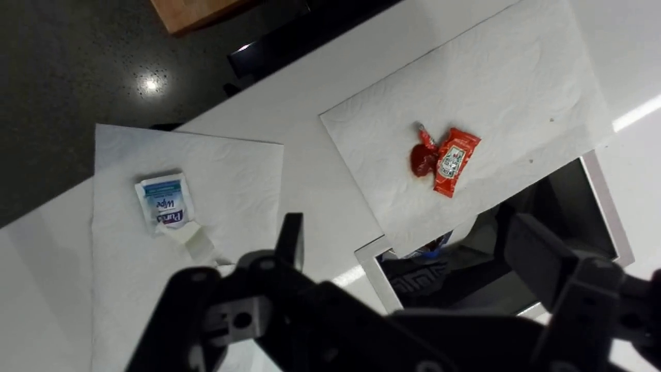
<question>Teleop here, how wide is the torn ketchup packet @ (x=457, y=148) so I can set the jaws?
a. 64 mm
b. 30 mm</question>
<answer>b. 30 mm</answer>
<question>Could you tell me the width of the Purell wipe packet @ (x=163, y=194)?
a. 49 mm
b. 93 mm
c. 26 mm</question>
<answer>a. 49 mm</answer>
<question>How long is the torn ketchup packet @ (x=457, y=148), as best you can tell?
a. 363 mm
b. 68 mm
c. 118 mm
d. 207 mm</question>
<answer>b. 68 mm</answer>
